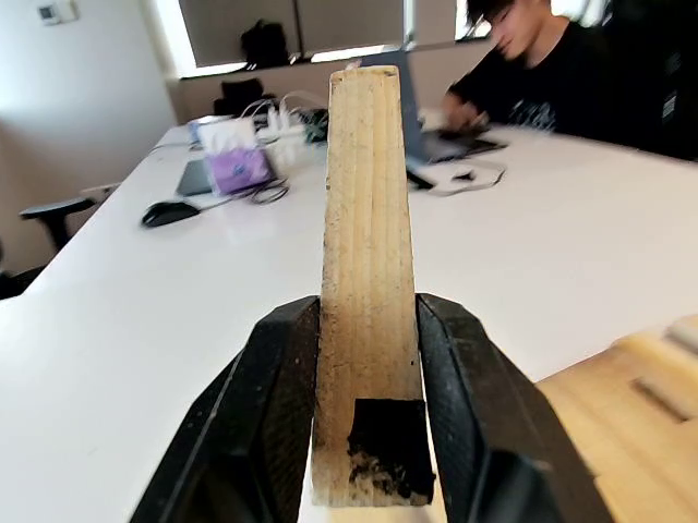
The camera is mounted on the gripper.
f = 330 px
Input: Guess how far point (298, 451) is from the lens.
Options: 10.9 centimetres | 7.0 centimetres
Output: 7.0 centimetres
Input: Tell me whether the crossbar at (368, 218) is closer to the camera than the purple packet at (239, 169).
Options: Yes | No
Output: Yes
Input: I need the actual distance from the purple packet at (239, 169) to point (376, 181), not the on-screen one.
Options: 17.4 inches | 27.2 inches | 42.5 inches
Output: 27.2 inches
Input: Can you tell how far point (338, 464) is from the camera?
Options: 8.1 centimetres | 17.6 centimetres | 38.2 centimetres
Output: 8.1 centimetres
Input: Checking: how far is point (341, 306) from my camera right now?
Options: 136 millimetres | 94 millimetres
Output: 94 millimetres
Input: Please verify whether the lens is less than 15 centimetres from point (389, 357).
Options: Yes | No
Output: Yes
